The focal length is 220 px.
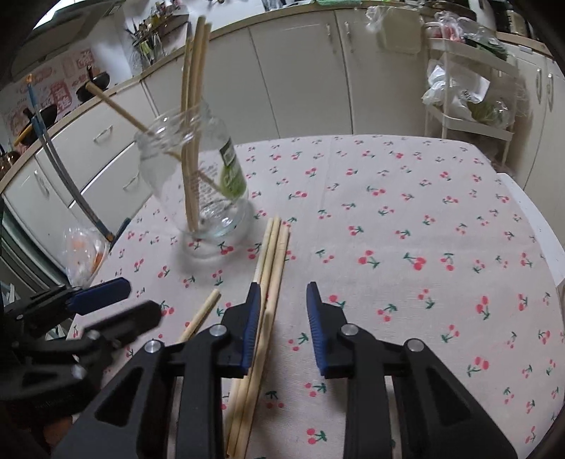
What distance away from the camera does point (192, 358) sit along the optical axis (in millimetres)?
61

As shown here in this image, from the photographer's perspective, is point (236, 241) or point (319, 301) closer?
point (319, 301)

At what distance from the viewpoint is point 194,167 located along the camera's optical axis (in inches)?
5.64

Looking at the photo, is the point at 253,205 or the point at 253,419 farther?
the point at 253,205

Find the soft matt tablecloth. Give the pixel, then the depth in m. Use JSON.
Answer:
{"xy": [406, 225], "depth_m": 0.162}

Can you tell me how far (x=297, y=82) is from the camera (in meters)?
0.787

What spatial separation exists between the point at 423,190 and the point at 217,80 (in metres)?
1.091

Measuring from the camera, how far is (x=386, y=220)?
171mm

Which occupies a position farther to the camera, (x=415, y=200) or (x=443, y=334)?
(x=415, y=200)

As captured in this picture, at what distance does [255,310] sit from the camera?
0.097 m

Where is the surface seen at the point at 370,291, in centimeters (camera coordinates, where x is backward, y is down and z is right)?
(-13.5, 3.7, 5.8)

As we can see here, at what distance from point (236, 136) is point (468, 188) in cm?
116.1

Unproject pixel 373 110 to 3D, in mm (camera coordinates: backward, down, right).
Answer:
(-782, -557, 393)

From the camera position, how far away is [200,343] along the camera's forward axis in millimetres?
70

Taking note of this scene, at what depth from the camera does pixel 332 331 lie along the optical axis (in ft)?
0.260

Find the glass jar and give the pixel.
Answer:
[197,177]

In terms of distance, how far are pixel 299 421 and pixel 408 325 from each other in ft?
0.285

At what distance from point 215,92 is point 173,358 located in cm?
118.4

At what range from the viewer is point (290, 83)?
2.613 feet
